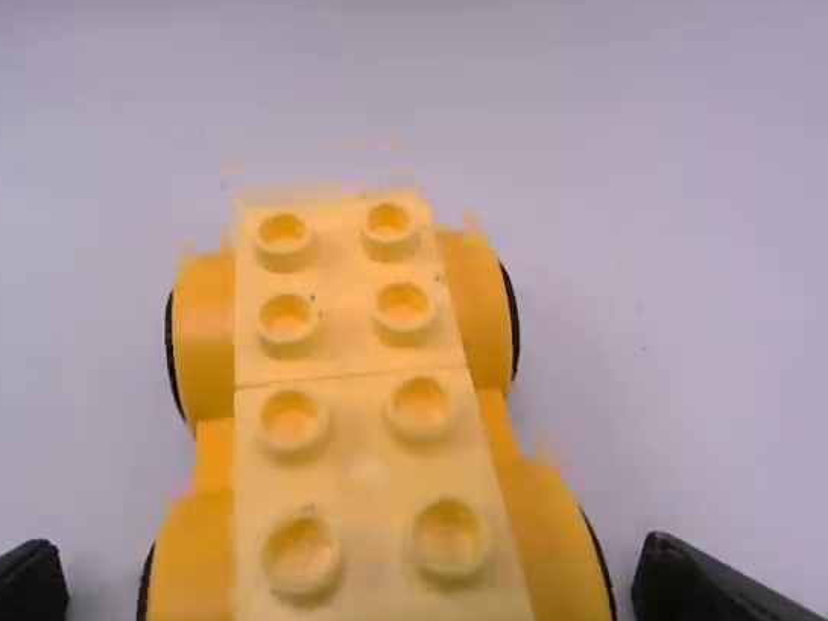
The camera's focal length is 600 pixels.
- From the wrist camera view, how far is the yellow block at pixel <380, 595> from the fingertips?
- Around 0.034 meters.
